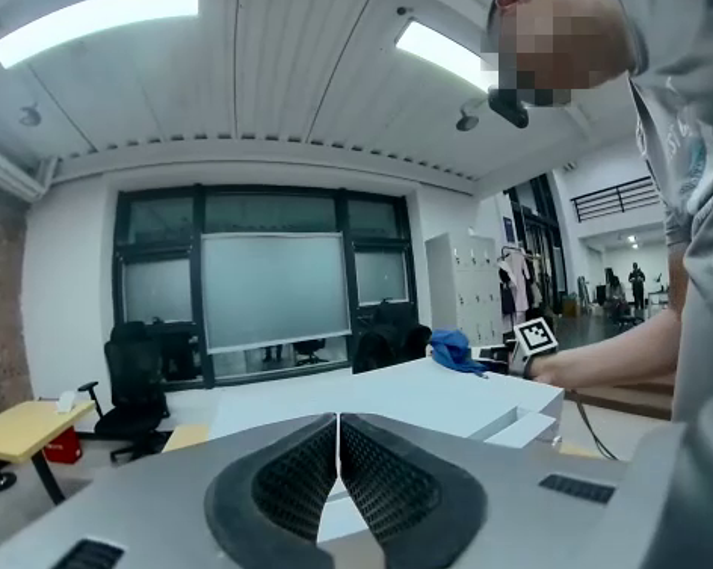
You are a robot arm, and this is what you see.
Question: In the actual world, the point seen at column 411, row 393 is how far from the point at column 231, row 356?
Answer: The vector from the point seen at column 411, row 393 to the point at column 231, row 356 has a length of 244 cm.

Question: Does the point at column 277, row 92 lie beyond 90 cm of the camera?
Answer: Yes.

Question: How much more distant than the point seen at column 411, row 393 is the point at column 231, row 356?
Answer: The depth of the point at column 231, row 356 exceeds that of the point seen at column 411, row 393 by 187 cm.

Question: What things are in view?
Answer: A black-padded gripper, a white table, a blue item, a person in grey, lockers, a black chair, a yellow table and windows.

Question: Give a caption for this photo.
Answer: A gripper faces a white table while a person in grey works beside it in a bright workspace.

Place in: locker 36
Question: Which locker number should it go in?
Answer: Locker 36

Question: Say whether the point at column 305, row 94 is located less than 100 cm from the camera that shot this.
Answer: No.

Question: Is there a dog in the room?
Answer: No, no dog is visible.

